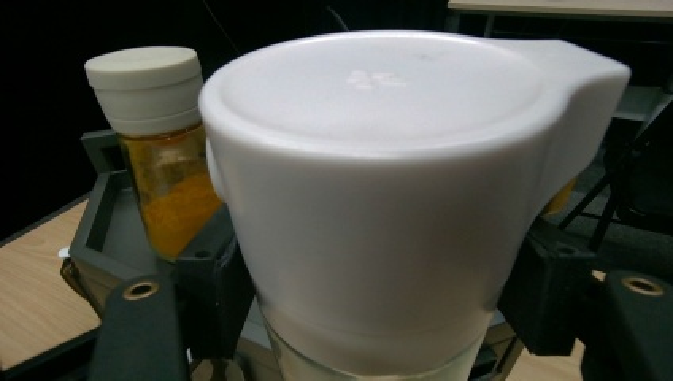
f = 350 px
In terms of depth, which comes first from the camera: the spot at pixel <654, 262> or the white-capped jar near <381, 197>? The white-capped jar near <381, 197> is closer to the camera.
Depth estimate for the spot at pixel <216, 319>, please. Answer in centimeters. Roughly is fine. Estimated at 7cm.
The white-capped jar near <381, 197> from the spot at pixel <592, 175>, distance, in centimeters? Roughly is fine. It's about 207cm.
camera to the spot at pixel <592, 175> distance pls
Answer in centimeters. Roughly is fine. Maybe 168cm.
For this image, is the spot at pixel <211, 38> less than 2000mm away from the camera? yes
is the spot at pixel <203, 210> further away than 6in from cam yes
